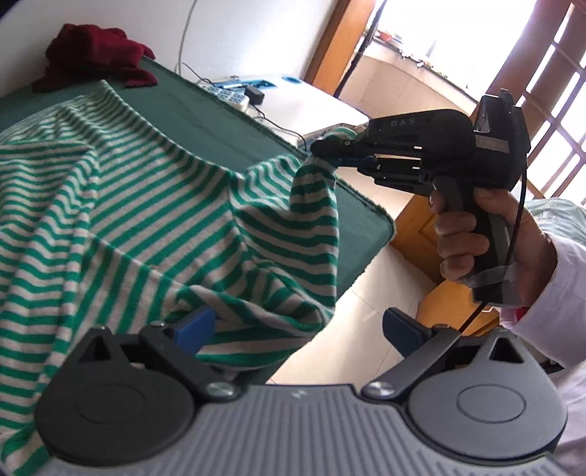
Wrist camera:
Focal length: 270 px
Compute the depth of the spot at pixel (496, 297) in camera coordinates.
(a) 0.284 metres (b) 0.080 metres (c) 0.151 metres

c

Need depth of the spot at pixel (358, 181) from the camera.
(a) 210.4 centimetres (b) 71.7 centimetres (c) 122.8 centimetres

a

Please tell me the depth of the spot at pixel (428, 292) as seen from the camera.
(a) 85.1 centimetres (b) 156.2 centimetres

b

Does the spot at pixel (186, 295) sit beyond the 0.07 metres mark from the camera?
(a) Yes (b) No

a

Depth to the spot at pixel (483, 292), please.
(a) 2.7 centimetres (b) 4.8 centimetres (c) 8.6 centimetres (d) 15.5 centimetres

d

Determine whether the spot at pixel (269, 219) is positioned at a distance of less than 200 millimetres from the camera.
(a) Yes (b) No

b

